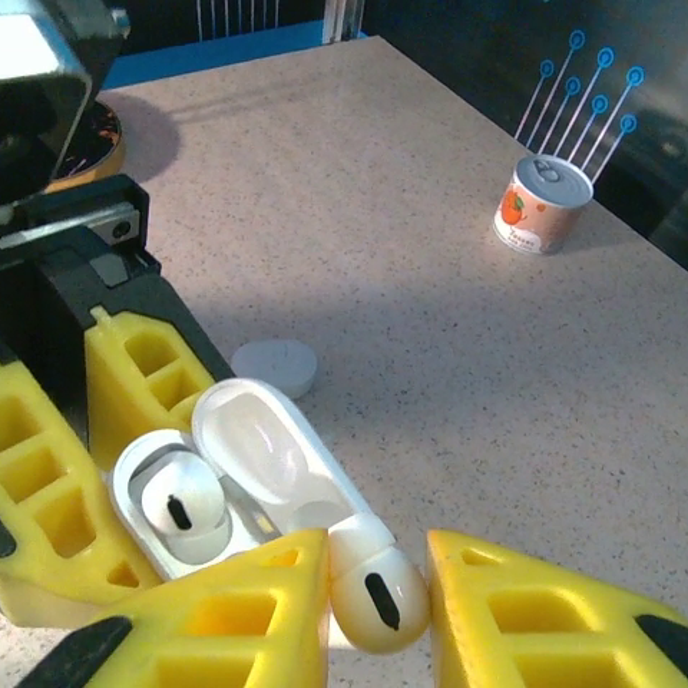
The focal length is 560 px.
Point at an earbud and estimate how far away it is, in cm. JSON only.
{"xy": [182, 500], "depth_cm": 10.9}
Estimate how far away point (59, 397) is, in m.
0.15
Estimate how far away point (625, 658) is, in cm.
5.5
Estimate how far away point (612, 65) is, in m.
0.55
